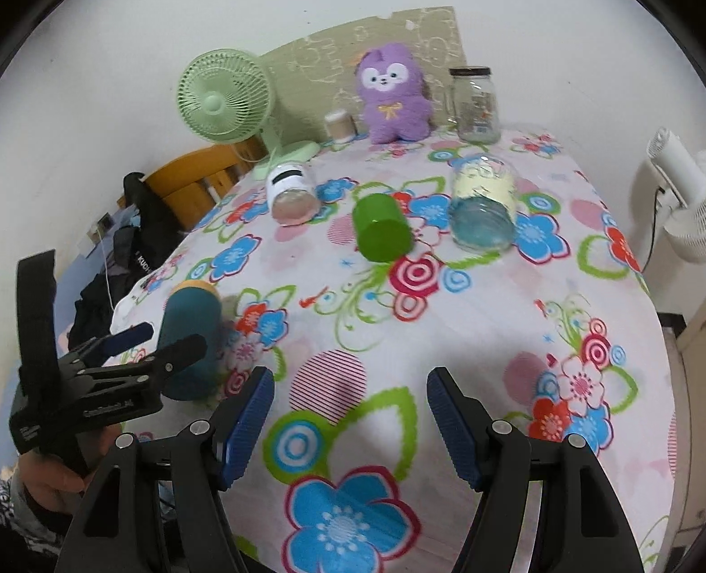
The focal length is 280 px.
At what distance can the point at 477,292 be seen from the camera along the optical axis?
0.676 feet

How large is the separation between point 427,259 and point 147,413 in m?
0.249

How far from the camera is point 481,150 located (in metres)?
0.381

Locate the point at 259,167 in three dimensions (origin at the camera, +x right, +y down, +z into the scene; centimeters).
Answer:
(-21.9, -28.2, 58.2)

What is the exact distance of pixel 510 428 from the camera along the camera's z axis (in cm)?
6.8

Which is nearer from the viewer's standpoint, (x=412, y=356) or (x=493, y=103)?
(x=412, y=356)

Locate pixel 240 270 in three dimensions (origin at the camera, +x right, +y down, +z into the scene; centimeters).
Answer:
(-14.3, -2.1, 33.0)

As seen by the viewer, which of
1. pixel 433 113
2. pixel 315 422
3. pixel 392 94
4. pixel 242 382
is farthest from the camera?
pixel 433 113

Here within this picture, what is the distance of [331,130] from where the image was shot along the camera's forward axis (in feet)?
1.844

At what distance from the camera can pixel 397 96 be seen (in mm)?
420

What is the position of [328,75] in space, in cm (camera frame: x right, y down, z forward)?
(-5.5, -48.4, 49.5)

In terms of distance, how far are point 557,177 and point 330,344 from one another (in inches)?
14.41

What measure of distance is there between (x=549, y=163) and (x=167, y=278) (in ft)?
2.126

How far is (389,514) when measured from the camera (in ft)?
0.388

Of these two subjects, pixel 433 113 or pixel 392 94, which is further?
pixel 433 113

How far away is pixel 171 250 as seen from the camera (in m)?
0.916

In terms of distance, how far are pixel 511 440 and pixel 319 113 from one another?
71.1 cm

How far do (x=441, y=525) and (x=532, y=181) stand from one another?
0.379 metres

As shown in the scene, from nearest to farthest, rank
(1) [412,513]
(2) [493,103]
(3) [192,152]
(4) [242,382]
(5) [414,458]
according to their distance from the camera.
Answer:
(1) [412,513] → (5) [414,458] → (4) [242,382] → (2) [493,103] → (3) [192,152]

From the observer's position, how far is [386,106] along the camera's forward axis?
437 mm

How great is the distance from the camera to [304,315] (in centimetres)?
24.4

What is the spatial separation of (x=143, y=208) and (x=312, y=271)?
0.929 metres

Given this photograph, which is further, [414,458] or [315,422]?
[315,422]
